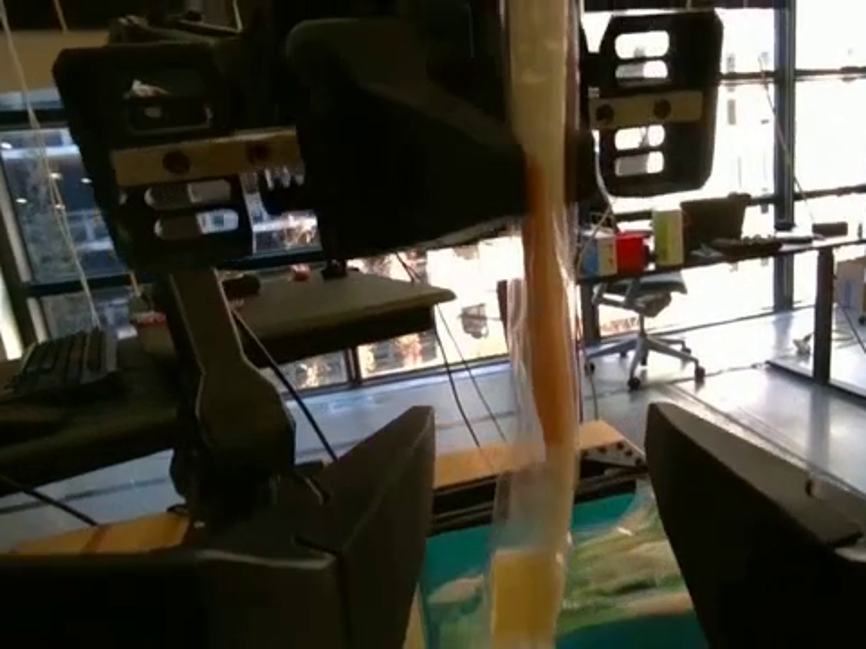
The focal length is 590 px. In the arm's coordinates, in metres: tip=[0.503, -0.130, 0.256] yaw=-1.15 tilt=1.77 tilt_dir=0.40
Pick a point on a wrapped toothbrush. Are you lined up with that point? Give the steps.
Wrapped toothbrush: pixel (538, 415)
Spot straight below the gripper: (551, 422)
Error right in the image: about -0.002 m
Error up in the image: about 0.002 m
Image right, in the arm's axes = (cos(yaw), sin(yaw)) = (cos(-1.15), sin(-1.15)) = (0.408, -0.913)
Image up, in the arm's axes = (-sin(yaw), cos(yaw)) = (0.913, 0.408)
Move = error right * image right + error up * image up = -0.002 * (0.408, -0.913) + 0.002 * (0.913, 0.408) = (0.001, 0.003) m
New position = tip + move = (0.503, -0.130) + (0.001, 0.003) = (0.504, -0.127) m
Length of the move = sqrt(0.001^2 + 0.003^2) = 0.003 m
Lined up (within 0.02 m)? 0.003 < 0.02, so yes
